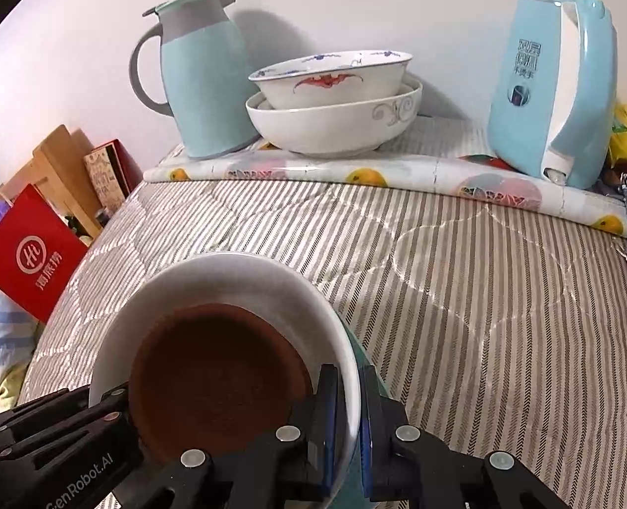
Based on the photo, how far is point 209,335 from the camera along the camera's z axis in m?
0.12

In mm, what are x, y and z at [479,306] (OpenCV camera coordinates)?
(115, 34, 188)

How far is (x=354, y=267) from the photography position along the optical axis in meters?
0.23

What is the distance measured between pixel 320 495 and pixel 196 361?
0.257 ft

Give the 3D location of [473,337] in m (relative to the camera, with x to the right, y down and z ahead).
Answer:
(0.104, 0.053, 0.175)

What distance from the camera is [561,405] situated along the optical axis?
0.13m

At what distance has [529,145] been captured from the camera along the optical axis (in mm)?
231

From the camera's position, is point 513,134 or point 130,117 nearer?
point 513,134

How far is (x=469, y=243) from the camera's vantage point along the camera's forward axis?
225 millimetres

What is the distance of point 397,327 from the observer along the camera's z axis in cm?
19.2

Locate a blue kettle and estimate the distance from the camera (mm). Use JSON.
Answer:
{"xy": [554, 92], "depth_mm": 179}

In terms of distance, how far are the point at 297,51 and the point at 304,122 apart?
0.22 meters

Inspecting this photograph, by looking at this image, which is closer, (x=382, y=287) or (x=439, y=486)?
(x=439, y=486)

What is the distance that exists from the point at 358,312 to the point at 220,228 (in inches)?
6.73

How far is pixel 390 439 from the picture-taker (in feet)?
0.23

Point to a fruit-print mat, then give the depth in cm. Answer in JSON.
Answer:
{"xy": [391, 177], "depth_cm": 26.8}

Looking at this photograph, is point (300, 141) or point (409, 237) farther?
point (300, 141)

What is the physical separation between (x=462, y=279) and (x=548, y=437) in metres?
0.13

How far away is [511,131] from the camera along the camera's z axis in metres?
0.25
